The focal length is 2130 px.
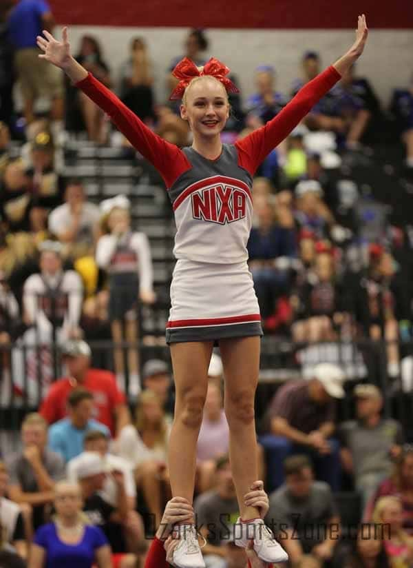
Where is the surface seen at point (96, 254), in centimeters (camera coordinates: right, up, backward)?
(-91, 25, -1770)

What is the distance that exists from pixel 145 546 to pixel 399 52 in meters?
3.60

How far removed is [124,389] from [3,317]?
1105mm

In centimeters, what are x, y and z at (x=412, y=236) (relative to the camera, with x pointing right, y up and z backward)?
(219, 50, -2262)

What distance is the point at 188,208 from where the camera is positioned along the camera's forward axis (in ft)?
27.7

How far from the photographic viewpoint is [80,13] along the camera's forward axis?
1076 centimetres

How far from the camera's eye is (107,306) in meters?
17.2

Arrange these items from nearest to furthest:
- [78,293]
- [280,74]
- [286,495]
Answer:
1. [286,495]
2. [78,293]
3. [280,74]

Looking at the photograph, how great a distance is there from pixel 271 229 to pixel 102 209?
1600mm

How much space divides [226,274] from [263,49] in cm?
1036

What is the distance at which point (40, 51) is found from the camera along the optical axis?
17777 millimetres

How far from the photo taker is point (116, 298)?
17.1 m

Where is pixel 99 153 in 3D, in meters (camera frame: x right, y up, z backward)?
(-1.13, 1.38, -22.57)

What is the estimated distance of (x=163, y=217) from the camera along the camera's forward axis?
21.7 metres

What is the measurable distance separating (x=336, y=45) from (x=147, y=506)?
3.61 meters

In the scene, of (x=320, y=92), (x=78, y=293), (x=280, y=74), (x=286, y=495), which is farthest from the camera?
(x=280, y=74)

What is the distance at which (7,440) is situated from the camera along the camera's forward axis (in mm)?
16248

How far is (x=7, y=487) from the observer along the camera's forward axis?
45.9 feet

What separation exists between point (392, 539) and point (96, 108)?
890 cm

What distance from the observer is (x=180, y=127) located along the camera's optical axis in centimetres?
2023

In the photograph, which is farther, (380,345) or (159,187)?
(159,187)

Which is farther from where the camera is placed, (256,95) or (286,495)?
(256,95)

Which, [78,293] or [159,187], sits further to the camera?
[159,187]
